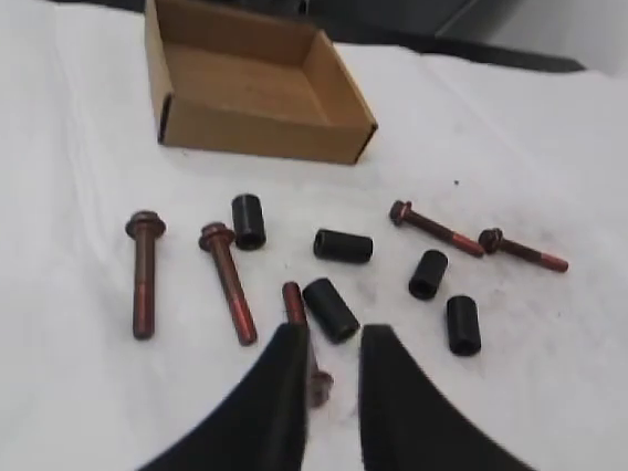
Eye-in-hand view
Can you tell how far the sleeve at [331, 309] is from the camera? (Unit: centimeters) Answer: 28.7 cm.
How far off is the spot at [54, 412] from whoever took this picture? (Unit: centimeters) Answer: 21.8 cm.
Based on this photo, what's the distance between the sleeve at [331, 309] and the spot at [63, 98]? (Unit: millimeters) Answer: 226 mm.
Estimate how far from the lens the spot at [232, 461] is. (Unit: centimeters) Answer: 6.9 cm.
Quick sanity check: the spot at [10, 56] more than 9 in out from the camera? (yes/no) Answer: Yes.
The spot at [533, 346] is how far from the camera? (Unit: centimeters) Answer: 33.7 cm.
